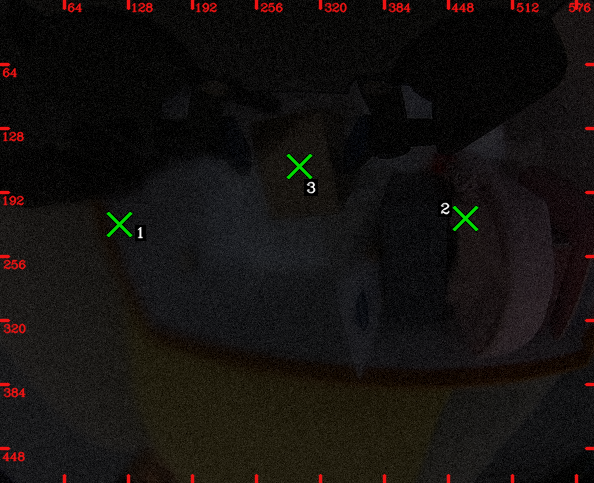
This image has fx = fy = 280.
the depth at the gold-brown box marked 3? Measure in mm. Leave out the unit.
130

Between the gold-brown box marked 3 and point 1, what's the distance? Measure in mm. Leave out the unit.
126

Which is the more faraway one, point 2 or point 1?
point 1

